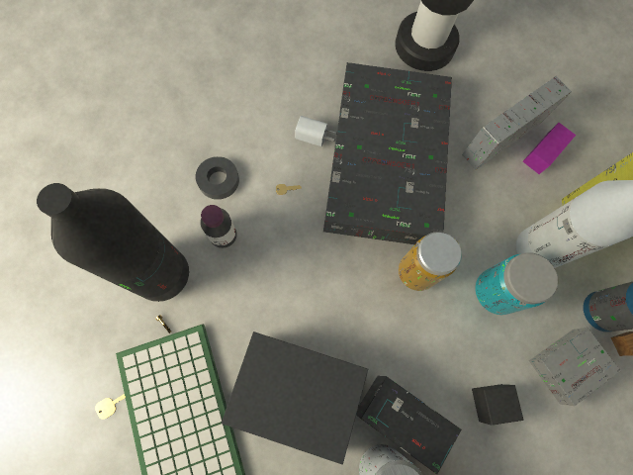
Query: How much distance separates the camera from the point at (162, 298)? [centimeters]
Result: 65.4 cm.
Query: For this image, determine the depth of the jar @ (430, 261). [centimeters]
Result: 57.8 cm.
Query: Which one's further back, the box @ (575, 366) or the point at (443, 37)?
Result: The point at (443, 37).
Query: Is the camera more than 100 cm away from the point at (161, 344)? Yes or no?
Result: No.
